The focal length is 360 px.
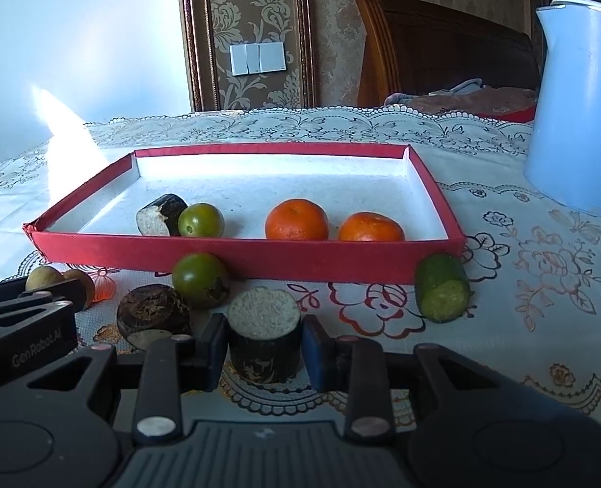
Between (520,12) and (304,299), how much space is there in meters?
2.79

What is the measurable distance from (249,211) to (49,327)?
0.733ft

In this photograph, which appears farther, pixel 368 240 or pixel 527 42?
pixel 527 42

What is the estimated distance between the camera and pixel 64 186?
39.7cm

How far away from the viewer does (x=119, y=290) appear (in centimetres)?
22.7

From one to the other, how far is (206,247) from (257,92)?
89.7cm

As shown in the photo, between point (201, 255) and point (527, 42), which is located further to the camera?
point (527, 42)

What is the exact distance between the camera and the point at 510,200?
32.9 centimetres

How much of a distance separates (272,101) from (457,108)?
62.2 cm

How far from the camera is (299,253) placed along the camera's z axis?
21.8 centimetres

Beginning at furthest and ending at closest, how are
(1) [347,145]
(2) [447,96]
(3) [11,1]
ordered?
(2) [447,96] > (3) [11,1] > (1) [347,145]

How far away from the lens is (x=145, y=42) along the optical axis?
0.79 meters

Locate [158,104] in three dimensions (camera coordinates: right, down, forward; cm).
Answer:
(-37.8, -38.0, 88.5)

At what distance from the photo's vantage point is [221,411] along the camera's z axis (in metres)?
0.15

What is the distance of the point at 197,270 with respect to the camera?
0.663 feet

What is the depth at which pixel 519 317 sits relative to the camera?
0.20 m

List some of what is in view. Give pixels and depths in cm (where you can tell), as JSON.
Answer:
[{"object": "green fruit", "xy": [201, 221], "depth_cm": 25.1}, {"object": "dark cut stub", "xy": [265, 339], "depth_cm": 12.8}, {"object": "red tray", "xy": [250, 256], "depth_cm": 22.2}, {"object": "kettle", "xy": [593, 104]}]

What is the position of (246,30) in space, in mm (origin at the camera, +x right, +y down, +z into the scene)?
(-140, -597, 890)
